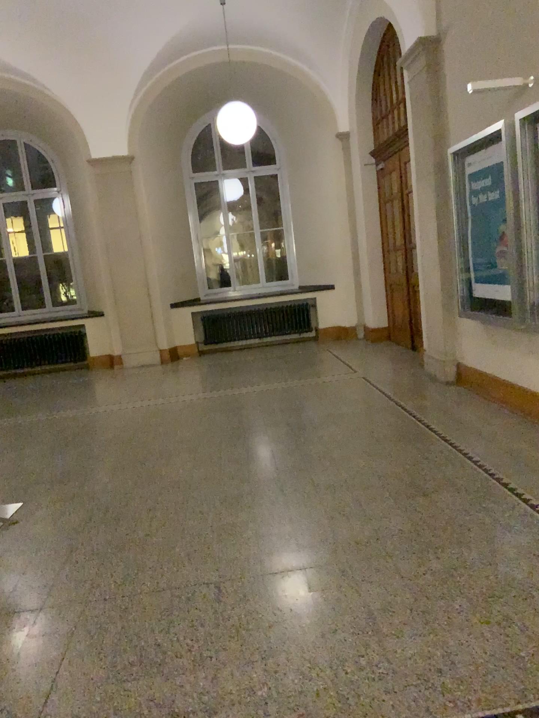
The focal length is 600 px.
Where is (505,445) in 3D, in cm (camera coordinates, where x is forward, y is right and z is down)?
(403, 160, 64)

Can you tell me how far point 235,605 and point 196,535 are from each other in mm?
746

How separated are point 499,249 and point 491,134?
0.85 metres

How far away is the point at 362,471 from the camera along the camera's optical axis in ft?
12.6

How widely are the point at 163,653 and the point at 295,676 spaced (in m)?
0.52

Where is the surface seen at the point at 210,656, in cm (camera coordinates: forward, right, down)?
(219, -21, 112)

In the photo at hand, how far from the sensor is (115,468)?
175 inches

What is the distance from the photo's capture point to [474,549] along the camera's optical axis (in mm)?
2719

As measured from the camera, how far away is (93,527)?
3.44 metres

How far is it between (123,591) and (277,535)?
82cm

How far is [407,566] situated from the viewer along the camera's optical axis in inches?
104

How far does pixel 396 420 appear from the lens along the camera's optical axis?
4863 millimetres

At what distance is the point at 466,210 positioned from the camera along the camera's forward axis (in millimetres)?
4969

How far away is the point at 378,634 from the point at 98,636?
1.11 meters

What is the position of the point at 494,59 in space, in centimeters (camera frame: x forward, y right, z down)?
(439, 166, -215)

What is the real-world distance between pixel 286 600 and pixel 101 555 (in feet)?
3.62

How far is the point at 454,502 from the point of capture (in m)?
3.23

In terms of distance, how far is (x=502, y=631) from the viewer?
2.15 m
